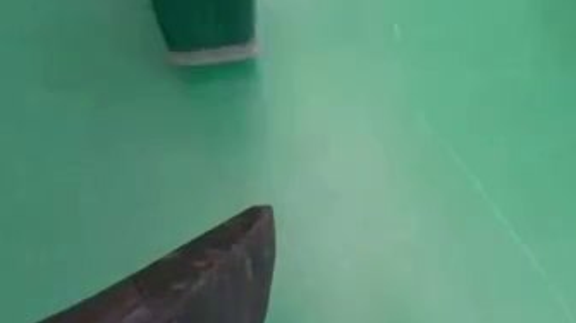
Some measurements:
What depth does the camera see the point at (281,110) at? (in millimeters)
That's 213 mm.
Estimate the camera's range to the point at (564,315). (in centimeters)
Roughly 19.0 cm from the viewpoint.
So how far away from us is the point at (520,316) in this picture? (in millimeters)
I'd estimate 189 mm.
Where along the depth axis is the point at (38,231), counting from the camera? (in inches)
Depth: 7.7 in.
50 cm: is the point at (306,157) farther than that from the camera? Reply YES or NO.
NO
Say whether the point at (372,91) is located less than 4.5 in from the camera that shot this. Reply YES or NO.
NO
